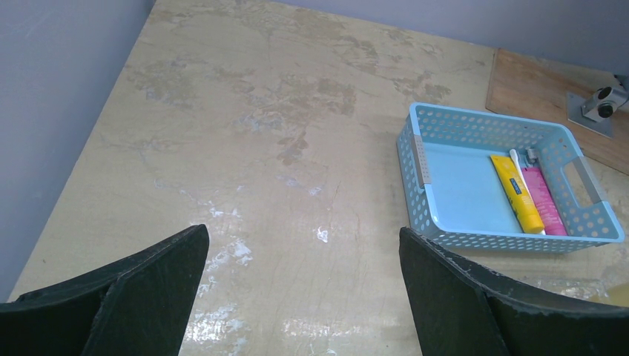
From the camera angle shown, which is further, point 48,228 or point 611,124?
point 611,124

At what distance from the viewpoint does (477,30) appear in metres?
0.739

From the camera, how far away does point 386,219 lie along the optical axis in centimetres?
47.5

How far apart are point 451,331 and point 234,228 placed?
1.193 feet

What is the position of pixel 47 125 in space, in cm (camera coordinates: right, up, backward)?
(-34.3, 6.8, -40.0)

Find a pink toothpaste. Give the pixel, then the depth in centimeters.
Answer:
(547,203), 51.7 centimeters

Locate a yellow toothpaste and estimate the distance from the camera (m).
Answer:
[517, 195], 0.517 m

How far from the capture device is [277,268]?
407 millimetres

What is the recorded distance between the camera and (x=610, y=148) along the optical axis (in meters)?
0.648

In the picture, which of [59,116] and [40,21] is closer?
[40,21]

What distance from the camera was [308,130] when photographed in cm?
52.9

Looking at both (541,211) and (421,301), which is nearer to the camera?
(421,301)

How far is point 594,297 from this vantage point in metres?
0.477

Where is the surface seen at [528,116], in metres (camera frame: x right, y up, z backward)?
(0.427, 0.129, -0.646)

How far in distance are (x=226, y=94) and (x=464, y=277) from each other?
0.515 m

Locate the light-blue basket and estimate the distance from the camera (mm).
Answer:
[415, 159], 444 mm

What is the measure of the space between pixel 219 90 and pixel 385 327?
1.433 feet

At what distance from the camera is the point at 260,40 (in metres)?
0.617

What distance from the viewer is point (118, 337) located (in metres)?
0.081

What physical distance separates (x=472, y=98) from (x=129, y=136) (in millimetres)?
634
